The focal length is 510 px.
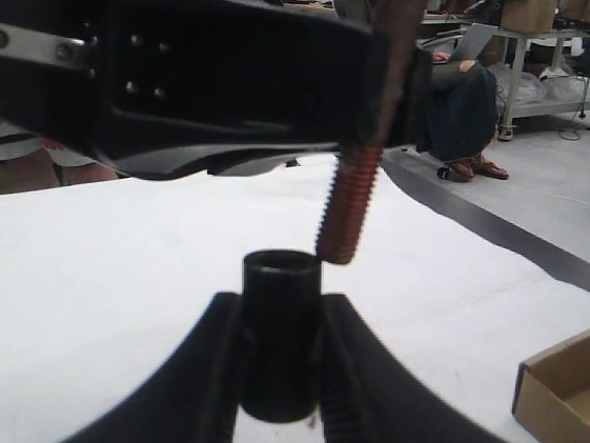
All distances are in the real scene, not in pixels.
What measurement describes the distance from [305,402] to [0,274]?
1.483ft

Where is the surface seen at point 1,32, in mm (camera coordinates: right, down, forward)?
(-70, -45, 119)

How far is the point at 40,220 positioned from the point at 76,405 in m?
0.298

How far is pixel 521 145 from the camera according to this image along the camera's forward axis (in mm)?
3364

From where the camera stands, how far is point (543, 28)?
3151mm

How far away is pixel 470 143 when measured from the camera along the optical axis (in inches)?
103.77

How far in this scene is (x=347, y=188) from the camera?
4.24 inches

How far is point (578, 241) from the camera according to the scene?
85.81 inches

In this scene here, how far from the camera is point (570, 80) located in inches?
138.75

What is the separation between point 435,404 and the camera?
0.252ft

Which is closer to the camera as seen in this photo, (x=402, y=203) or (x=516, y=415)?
(x=516, y=415)

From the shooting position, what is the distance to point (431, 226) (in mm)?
583

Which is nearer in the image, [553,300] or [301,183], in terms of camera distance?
[553,300]

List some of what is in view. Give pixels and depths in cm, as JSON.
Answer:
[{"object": "sleeve", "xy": [282, 275], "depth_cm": 10.5}]

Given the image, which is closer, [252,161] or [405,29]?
[405,29]

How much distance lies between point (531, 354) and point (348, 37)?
14.38 inches

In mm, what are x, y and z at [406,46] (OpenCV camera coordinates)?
(22, -34, 100)

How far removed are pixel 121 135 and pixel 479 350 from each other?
34.5 centimetres
